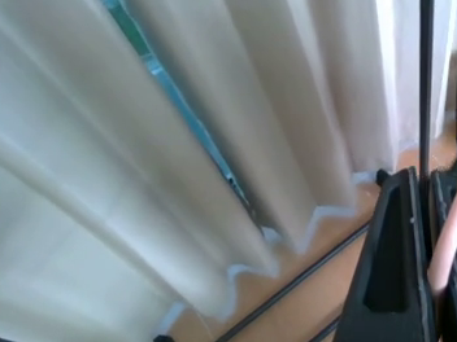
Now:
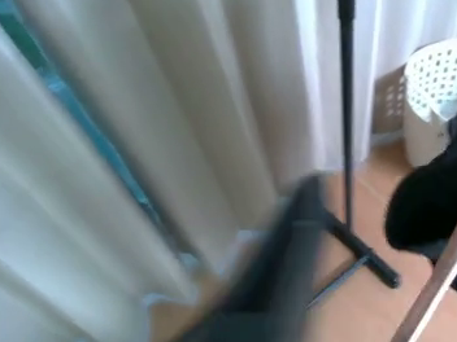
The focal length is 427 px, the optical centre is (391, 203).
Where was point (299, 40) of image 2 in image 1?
[376, 15]
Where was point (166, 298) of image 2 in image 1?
[250, 269]
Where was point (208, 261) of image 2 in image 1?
[289, 236]
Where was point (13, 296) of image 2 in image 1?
[125, 262]
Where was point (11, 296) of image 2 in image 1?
[123, 261]
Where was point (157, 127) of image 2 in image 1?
[243, 107]
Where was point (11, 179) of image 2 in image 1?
[120, 157]
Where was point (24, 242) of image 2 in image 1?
[132, 215]
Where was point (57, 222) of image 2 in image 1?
[158, 196]
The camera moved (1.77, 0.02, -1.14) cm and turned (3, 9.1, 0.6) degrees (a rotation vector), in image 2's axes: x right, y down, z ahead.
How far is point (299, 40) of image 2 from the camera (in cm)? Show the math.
Match in image 1: (376, 15)
Lens distortion: small
Without the rotation = (376, 15) rotated by (-3, -9.1, -0.6) degrees = (306, 38)
Parallax in x = 306 - 299 = 7 px, too small to triangulate
Depth ≈ 84.7 cm
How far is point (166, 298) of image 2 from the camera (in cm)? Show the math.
Match in image 1: (250, 269)
Lens distortion: small
Without the rotation = (250, 269) rotated by (-3, -9.1, -0.6) degrees = (169, 300)
Parallax in x = 169 - 166 = 3 px, too small to triangulate
Depth ≈ 113.9 cm
